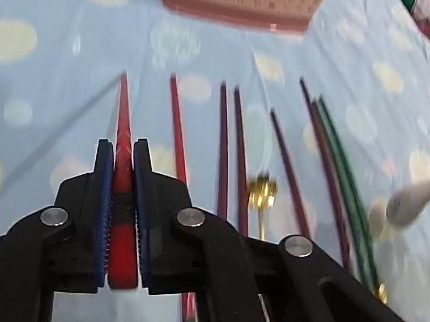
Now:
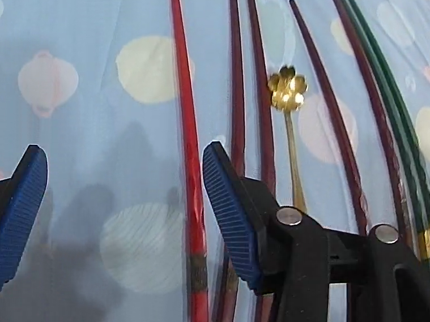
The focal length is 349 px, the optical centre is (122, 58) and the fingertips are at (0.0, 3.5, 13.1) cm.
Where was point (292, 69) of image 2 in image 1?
[266, 175]
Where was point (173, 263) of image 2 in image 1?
[170, 320]
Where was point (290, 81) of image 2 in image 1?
[264, 186]
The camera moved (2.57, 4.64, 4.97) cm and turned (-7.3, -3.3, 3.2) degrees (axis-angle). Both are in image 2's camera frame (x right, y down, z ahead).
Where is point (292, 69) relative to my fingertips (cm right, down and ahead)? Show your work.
Match in image 1: (266, 175)
Lens distortion: too large to triangulate
Depth ~ 19.5 cm
Right of the camera ~ 10.3 cm
Down from the camera ~ 0.7 cm
Offset = (right, down, depth) - fingertips = (10.3, 0.7, 19.5) - (0.0, 3.5, 13.1) = (10.3, -2.8, 6.4) cm
Between the fingers? no
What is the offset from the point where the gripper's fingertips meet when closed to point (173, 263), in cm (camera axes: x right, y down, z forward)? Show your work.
Match in image 1: (170, 320)
Lens distortion: too large to triangulate
Depth ~ 14.5 cm
Right of the camera ~ 2.4 cm
Down from the camera ~ 9.8 cm
Offset = (right, down, depth) - fingertips = (2.4, 9.8, 14.5) - (0.0, 3.5, 13.1) = (2.4, 6.3, 1.4) cm
Between the fingers? no
